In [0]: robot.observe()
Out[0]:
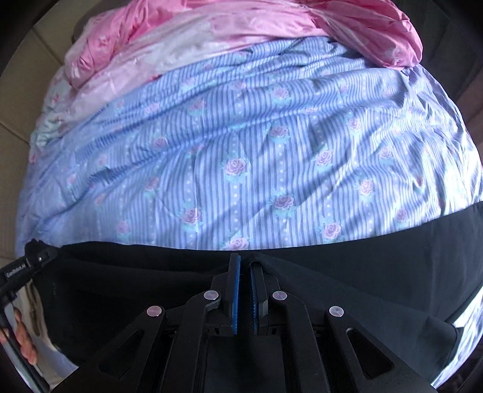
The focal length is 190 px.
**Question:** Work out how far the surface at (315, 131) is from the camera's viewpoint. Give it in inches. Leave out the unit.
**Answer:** 7.9

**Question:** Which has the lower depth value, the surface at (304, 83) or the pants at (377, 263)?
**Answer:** pants at (377, 263)

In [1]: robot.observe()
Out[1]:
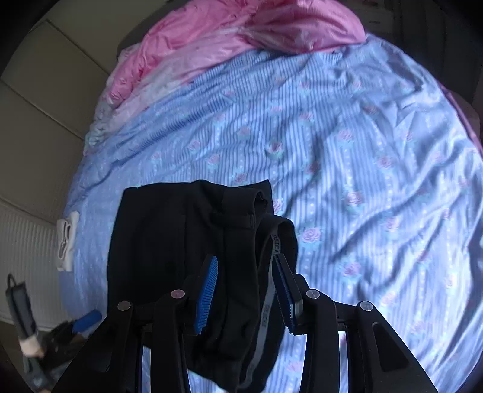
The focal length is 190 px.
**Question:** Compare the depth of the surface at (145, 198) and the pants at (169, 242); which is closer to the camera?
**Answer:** pants at (169, 242)

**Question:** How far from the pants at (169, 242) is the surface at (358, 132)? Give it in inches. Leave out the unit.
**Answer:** 11.2

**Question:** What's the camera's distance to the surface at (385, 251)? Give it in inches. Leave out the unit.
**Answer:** 6.2

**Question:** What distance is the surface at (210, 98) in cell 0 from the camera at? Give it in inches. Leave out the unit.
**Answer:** 8.0

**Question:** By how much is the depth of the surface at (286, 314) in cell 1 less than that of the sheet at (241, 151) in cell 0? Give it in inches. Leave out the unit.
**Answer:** 5.1

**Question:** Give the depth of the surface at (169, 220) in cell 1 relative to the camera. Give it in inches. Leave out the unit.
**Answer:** 8.7

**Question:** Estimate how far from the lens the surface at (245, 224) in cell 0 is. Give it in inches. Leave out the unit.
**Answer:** 7.7

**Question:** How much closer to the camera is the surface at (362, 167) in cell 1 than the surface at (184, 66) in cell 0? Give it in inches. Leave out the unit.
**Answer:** 1.6

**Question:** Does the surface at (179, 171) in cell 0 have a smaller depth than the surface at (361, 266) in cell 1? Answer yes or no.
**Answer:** No

